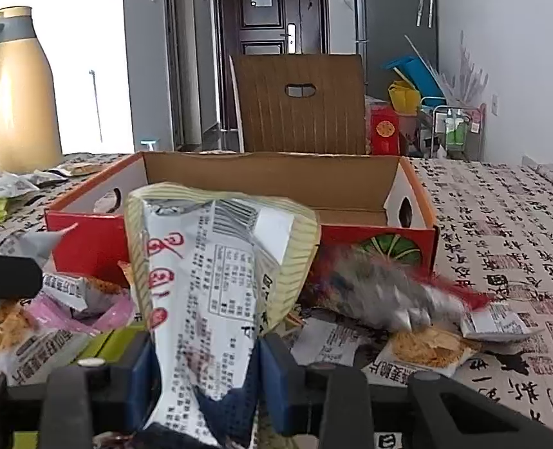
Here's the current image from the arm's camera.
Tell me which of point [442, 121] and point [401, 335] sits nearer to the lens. Point [401, 335].
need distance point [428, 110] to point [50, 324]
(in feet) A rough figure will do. Roughly 8 feet.
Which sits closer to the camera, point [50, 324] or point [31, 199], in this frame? Point [50, 324].
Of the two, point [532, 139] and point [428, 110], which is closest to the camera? Point [532, 139].
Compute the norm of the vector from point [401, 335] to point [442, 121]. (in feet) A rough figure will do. Roughly 7 feet.
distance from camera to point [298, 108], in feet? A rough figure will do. Roughly 5 feet.
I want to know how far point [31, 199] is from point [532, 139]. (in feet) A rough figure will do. Roughly 5 feet.
